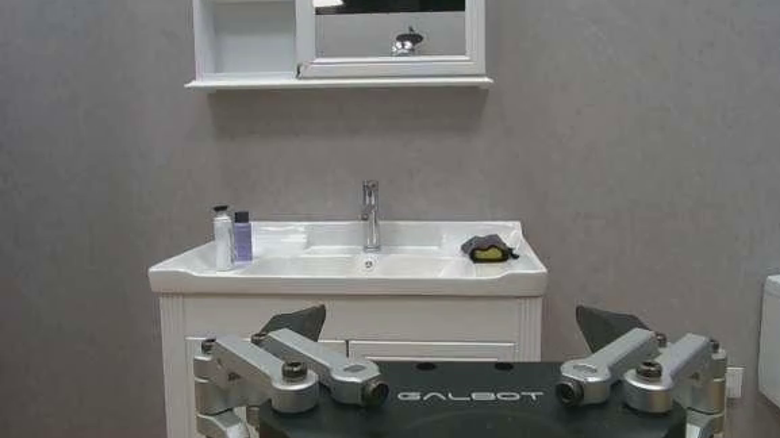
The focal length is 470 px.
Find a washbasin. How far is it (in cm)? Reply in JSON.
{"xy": [302, 257], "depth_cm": 121.1}
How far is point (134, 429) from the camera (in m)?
1.389
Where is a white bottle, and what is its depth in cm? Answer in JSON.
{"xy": [223, 261], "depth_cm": 105.5}
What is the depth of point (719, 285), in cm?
126.8
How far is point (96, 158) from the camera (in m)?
1.326
